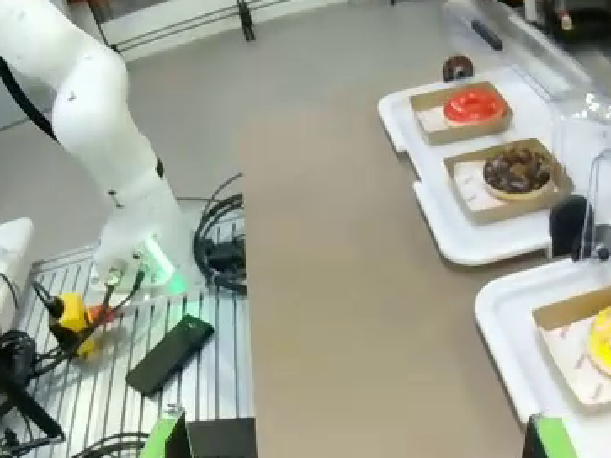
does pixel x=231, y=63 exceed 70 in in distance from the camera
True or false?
true

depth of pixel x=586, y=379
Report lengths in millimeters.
533 mm

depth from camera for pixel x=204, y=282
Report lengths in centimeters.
102.3 cm

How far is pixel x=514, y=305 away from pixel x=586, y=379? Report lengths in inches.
4.7 in

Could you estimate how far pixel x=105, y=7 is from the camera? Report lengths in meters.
4.090 m

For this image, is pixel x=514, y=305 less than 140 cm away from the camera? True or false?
true

